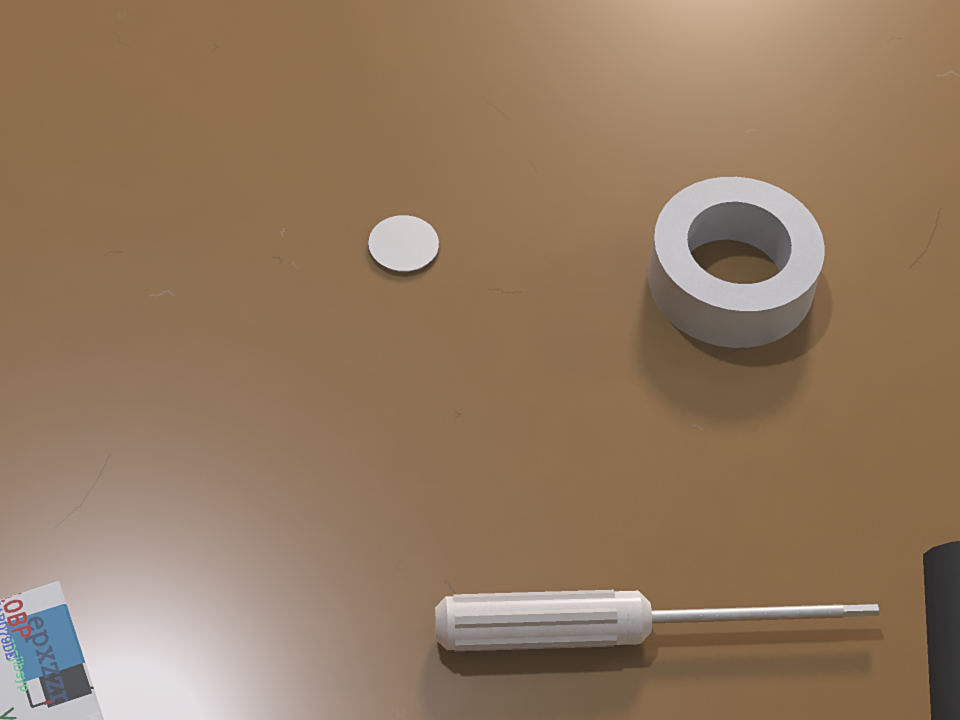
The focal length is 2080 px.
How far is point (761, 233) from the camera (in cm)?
65.1
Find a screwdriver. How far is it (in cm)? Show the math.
Pixel: (586, 618)
Edges: (435, 623), (878, 610)
Span in pixels = √((878 - 435)² + (623 - 610)²) = 443 px
True span ≈ 12.3 cm
Depth = focal length × true span / span in pixels = 2080 × 12.3 / 443 = 57.8 cm
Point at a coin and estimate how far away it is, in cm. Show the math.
Pixel: (403, 244)
Edges: (368, 245), (438, 245)
Span in pixels = 438 - 368 = 70 px
True span ≈ 2.2 cm
Depth = focal length × true span / span in pixels = 2080 × 2.2 / 70 = 65.4 cm
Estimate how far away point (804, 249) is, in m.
0.63
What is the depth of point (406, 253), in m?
0.65
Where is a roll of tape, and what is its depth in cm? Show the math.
Pixel: (751, 224)
Edges: (714, 344), (755, 180)
Span in pixels = √((755 - 714)² + (344 - 180)²) = 169 px
True span ≈ 5.5 cm
Depth = focal length × true span / span in pixels = 2080 × 5.5 / 169 = 67.7 cm
